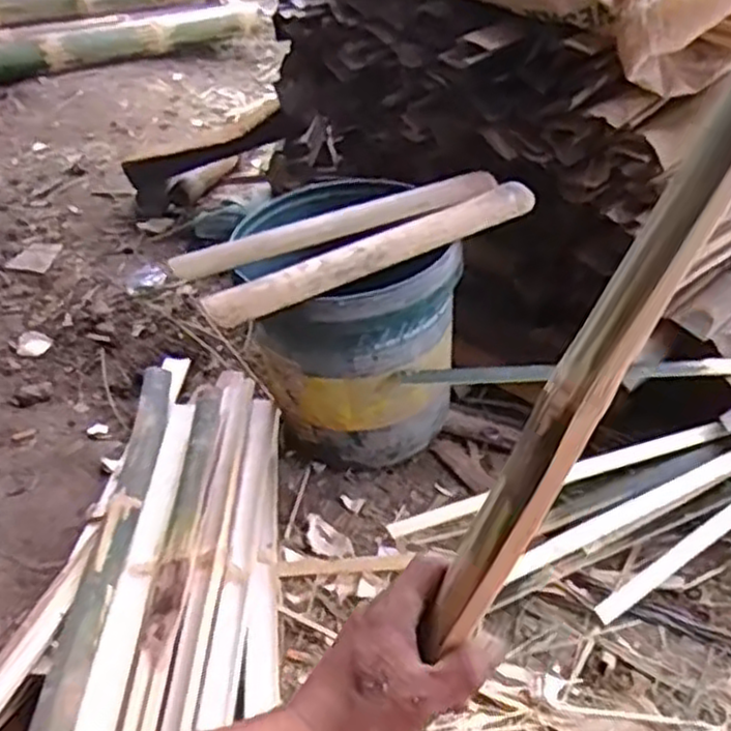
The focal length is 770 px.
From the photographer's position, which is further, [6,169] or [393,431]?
[6,169]

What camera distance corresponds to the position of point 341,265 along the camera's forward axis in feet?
3.082

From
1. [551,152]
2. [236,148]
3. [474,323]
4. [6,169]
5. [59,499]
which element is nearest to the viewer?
[59,499]

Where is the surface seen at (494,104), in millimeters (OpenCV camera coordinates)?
(217, -440, 1291)

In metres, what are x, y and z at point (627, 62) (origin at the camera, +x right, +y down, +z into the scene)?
(0.368, -0.424, 1.075)

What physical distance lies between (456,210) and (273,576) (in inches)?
20.68

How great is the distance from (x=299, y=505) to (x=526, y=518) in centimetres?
72.1

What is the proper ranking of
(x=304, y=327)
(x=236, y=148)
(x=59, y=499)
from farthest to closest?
(x=236, y=148) → (x=59, y=499) → (x=304, y=327)

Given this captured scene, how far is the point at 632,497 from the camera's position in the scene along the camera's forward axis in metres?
1.011

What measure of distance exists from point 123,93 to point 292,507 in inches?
73.19

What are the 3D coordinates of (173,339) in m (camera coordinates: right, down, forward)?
(-0.349, -0.048, 1.396)

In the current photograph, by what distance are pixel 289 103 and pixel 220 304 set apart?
807 millimetres

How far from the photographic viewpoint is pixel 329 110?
158.7cm

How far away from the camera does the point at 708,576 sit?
100.4 cm

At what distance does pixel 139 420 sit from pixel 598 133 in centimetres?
80.5

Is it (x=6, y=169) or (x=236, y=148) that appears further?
(x=6, y=169)

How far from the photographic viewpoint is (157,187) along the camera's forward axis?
1809 millimetres

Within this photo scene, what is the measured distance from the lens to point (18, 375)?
1299mm

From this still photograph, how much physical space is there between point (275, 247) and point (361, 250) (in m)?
0.139

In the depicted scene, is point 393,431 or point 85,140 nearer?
point 393,431

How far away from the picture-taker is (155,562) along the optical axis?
909mm

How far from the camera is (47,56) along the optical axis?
2503 millimetres

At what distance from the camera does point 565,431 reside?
1.255ft
